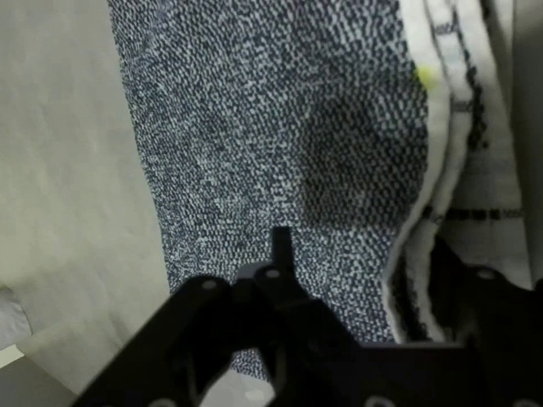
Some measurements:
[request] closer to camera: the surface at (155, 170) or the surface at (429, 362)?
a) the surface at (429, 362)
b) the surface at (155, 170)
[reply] a
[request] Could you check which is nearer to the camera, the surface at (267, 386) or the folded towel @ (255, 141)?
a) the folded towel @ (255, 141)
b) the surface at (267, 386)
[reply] a
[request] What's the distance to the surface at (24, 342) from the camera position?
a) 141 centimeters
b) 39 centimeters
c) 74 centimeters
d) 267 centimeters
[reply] c
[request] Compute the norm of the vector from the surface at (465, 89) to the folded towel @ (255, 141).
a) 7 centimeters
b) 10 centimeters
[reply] b
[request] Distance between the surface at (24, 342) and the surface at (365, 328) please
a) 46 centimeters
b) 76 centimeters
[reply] b
